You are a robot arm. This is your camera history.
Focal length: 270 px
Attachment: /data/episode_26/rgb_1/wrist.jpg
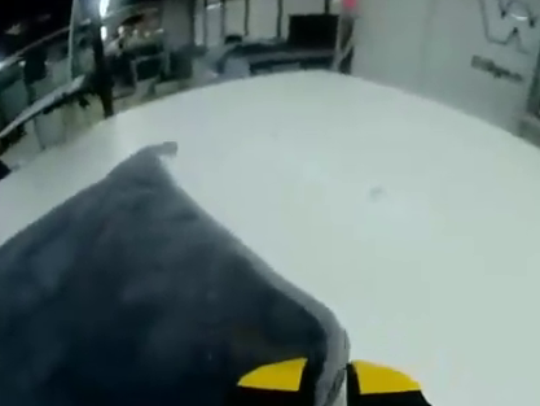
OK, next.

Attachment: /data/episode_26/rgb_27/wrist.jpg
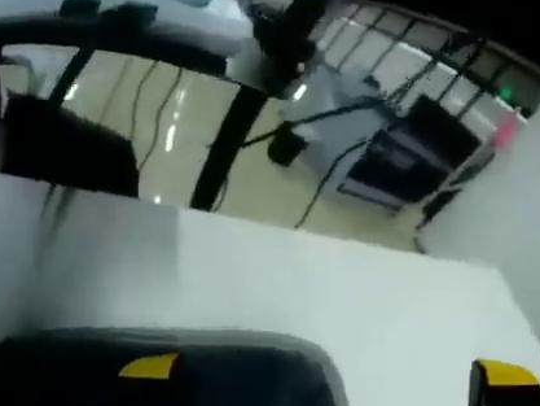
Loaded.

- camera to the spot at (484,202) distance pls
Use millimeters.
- 1833 mm
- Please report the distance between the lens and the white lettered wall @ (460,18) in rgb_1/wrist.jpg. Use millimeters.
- 1485 mm
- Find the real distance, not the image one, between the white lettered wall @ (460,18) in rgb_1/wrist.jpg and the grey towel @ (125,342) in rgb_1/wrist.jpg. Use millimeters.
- 2657 mm
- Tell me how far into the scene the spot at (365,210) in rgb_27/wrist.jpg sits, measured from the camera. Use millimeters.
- 2201 mm
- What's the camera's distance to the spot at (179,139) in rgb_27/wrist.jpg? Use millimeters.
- 1701 mm
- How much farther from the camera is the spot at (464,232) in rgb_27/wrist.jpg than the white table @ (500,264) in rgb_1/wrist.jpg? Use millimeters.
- 1788 mm
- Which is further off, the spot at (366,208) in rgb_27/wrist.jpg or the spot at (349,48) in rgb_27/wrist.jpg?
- The spot at (349,48) in rgb_27/wrist.jpg
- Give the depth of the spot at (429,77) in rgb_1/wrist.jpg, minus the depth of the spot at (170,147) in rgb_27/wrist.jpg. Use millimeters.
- 361 mm
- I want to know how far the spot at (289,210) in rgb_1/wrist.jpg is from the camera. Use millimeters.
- 246 mm
